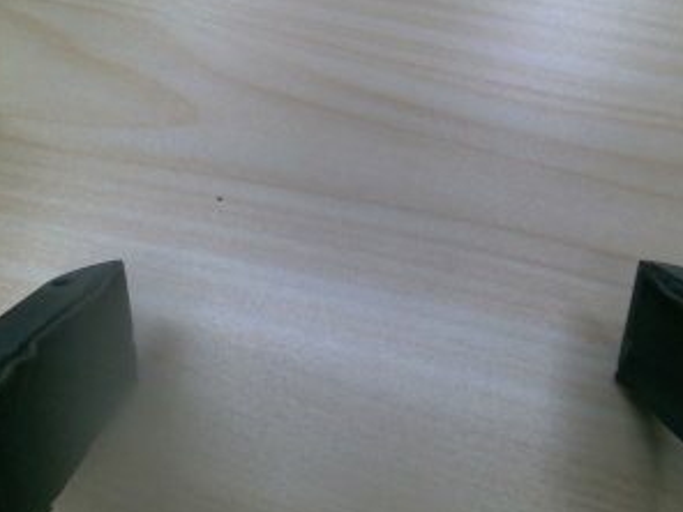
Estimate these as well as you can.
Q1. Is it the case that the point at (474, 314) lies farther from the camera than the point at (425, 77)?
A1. nope

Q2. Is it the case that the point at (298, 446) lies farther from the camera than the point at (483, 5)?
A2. nope

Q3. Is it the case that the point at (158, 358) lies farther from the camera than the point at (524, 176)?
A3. nope

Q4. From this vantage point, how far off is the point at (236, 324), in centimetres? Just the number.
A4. 10.0

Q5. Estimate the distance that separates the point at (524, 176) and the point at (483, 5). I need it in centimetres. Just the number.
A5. 5.9

